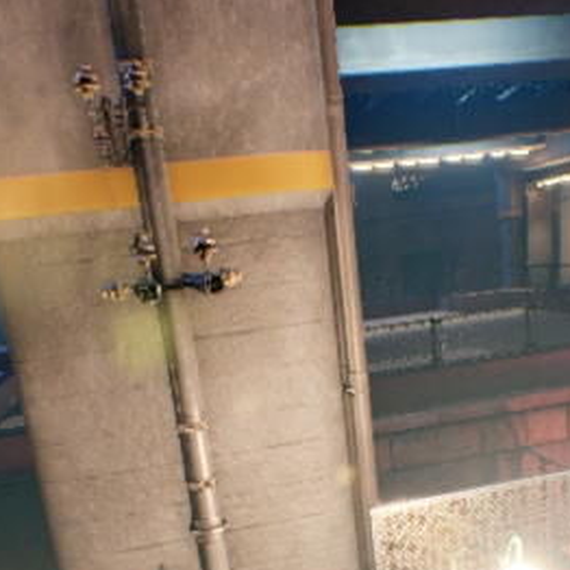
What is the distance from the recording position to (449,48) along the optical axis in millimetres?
17215

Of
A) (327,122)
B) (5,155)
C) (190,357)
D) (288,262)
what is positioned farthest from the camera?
(327,122)

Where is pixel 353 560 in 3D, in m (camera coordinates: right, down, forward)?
(0.73, 2.96, 6.99)

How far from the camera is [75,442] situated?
20.9 feet

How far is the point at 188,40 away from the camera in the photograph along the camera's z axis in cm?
650

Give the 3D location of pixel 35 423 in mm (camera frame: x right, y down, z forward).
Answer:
(-2300, 1317, 6358)

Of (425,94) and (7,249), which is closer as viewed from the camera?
(7,249)

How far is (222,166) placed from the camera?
21.5ft

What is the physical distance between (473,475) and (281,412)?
39.0ft

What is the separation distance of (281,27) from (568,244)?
51654mm

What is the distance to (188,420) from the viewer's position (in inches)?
188

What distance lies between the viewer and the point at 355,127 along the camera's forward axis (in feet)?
93.2

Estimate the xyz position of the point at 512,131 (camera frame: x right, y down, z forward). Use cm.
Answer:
(909, -567, 2970)

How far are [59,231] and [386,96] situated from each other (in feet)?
72.6

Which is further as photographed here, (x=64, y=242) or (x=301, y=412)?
(x=301, y=412)

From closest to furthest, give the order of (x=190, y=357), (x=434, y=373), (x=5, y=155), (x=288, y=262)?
1. (x=190, y=357)
2. (x=5, y=155)
3. (x=288, y=262)
4. (x=434, y=373)

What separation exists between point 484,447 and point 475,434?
1.44 feet

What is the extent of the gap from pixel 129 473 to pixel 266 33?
13.4 ft

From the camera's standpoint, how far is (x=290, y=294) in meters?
6.75

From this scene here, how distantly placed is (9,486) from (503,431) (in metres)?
11.7

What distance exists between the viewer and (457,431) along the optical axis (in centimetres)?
1685

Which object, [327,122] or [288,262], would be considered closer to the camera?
[288,262]

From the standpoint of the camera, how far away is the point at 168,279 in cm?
474
